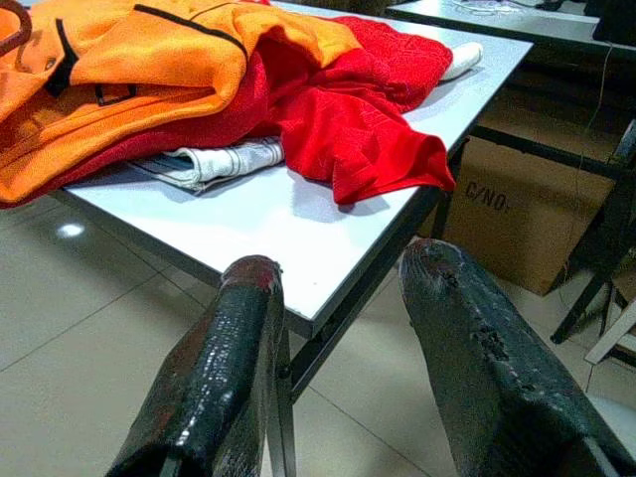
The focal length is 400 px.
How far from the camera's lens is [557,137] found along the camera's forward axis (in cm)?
90.3

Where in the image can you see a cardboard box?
[506, 213]

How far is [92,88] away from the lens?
290mm

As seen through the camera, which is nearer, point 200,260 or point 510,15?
point 200,260

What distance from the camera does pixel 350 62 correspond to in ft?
1.245

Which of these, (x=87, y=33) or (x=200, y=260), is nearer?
(x=200, y=260)

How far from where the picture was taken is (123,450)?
55 millimetres

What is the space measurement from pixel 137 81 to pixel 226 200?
4.01 inches

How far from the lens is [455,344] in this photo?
7.3 centimetres

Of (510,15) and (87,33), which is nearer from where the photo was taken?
(87,33)

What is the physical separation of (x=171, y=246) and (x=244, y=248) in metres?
0.044

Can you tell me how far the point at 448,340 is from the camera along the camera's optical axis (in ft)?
0.251

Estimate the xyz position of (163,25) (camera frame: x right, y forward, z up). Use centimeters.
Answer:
(-10.9, 28.4, 14.8)

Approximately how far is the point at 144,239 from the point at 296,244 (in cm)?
9.6

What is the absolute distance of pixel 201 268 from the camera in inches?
9.06

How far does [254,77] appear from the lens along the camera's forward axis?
282mm

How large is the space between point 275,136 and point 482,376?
0.278 m

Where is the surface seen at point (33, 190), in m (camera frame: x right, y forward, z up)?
(-0.193, 0.272, 0.029)
